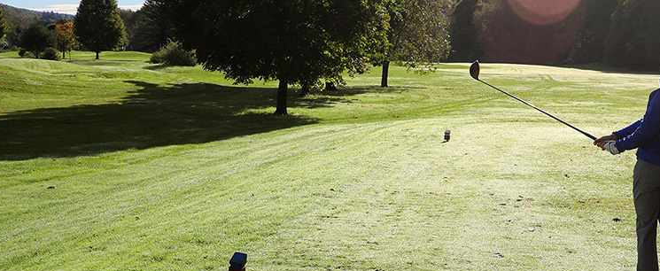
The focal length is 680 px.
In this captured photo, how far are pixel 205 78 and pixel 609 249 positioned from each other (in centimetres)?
5391

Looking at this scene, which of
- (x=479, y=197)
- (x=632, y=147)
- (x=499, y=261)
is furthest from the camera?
(x=479, y=197)

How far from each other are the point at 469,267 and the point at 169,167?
12044 mm

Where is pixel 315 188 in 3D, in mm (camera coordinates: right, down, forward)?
(-237, 1002, 13528)

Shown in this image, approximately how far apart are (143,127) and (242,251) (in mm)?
20011

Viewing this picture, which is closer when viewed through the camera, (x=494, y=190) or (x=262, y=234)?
(x=262, y=234)

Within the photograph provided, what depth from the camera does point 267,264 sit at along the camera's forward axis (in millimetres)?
8923

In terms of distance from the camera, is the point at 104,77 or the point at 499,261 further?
the point at 104,77

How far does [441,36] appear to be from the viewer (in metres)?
54.2

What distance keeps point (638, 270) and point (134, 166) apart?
15.2m

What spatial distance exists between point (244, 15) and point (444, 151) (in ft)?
53.0

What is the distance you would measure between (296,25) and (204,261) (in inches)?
882

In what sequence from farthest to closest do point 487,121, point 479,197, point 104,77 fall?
point 104,77
point 487,121
point 479,197

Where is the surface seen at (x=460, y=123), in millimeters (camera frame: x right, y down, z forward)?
(4810, -450, 24599)

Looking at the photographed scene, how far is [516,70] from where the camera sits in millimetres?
71344

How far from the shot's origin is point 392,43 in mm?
42300

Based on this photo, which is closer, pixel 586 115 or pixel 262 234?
pixel 262 234

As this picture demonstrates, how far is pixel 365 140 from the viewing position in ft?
68.9

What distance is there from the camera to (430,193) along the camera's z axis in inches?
510

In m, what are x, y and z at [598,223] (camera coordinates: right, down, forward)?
(4.31, 1.41, 10.64)

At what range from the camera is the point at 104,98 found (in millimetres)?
40611

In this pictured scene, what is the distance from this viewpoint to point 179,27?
33.6 m

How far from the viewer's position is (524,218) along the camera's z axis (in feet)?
36.2
